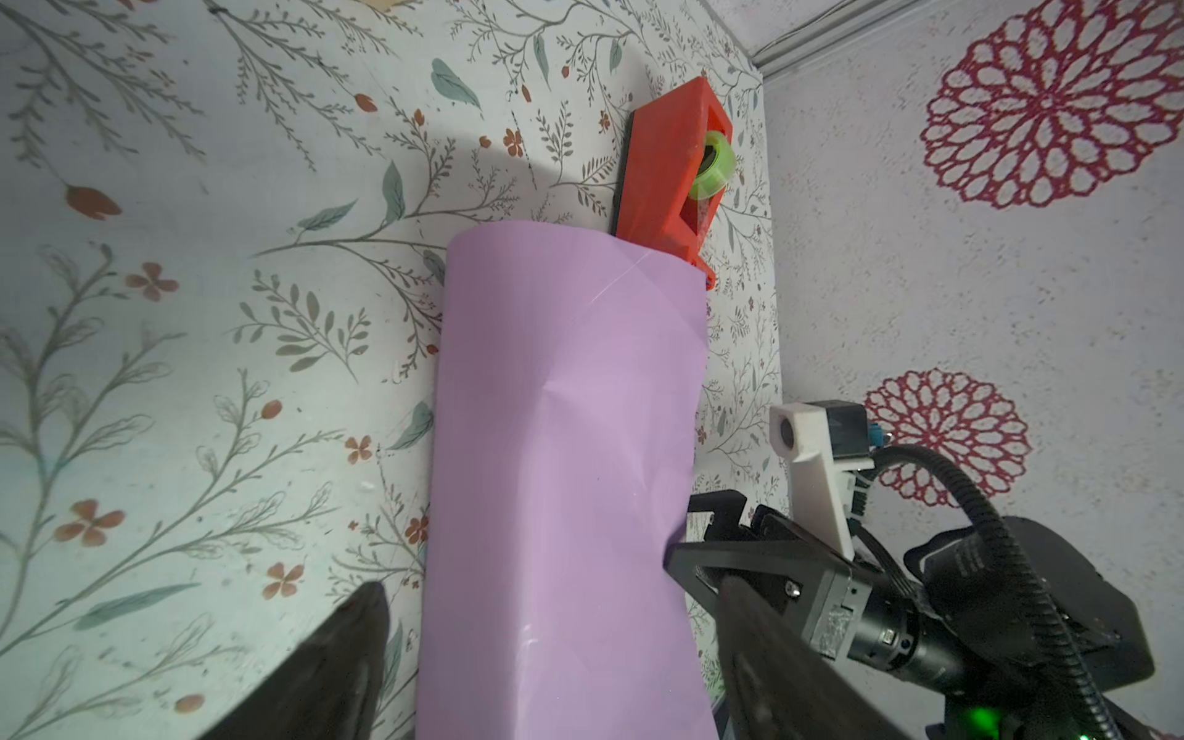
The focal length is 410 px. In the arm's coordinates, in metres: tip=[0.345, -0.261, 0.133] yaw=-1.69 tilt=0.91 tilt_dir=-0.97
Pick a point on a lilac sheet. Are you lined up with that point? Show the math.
Lilac sheet: pixel (573, 343)
Going straight down, the gripper lands at: (349, 507)
Gap right in the image ≈ 0.062 m
Gap up in the image ≈ 0.068 m
Image right, in the arm's axes = (cos(yaw), sin(yaw)) = (cos(-1.69), sin(-1.69)) = (-0.119, -0.993)
Image up, in the arm's axes = (-sin(yaw), cos(yaw)) = (0.993, -0.119)
Move = gap right × image right + gap up × image up = 0.062 × (-0.119, -0.993) + 0.068 × (0.993, -0.119) = (0.060, -0.070) m
Goal = tip + move = (0.345, -0.261) + (0.060, -0.070) = (0.405, -0.331) m
Distance to move = √(0.060² + (-0.070)²) = 0.092 m
Lined up (within 0.02 m)? 0.092 ≥ 0.02, so no
